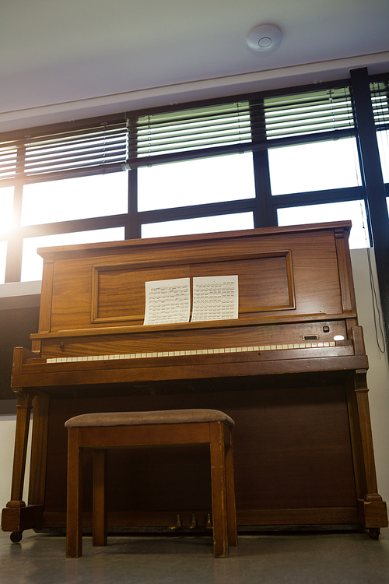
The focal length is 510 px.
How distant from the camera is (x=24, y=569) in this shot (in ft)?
5.71

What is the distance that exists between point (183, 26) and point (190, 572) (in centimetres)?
297

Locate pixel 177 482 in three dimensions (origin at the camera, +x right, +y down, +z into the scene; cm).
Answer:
(-8, 93, 248)

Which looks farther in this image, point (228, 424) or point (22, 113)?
point (22, 113)

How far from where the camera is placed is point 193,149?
12.5ft

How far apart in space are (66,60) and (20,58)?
0.97 ft

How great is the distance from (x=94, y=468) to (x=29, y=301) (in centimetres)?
160

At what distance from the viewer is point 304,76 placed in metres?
3.59

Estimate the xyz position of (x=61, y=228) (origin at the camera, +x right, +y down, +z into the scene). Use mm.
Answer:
(-1014, -482, 3844)

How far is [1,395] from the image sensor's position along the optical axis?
3.29m

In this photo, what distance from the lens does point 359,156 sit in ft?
11.5

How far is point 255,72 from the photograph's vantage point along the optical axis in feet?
11.8

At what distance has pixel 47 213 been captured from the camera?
393 cm

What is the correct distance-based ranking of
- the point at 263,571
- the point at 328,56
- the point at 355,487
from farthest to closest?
the point at 328,56 > the point at 355,487 > the point at 263,571

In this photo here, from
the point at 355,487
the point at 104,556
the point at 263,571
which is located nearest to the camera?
the point at 263,571

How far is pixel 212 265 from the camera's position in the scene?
2.70 metres

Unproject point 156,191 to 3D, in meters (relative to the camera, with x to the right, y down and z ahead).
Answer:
(-0.28, -0.75, 3.79)

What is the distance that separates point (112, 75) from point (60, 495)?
2751mm

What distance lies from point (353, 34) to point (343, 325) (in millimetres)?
2059

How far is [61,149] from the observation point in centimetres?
398

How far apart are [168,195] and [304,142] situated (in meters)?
1.06

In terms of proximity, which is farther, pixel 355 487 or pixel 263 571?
pixel 355 487

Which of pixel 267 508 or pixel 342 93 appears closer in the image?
pixel 267 508
